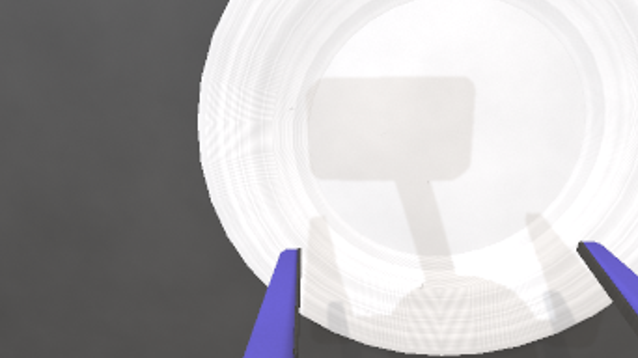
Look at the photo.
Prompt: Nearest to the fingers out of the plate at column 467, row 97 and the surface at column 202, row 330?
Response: plate

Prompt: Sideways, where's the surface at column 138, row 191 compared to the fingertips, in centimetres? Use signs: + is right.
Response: -13.3

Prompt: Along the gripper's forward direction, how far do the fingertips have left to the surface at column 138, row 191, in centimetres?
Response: 8.6

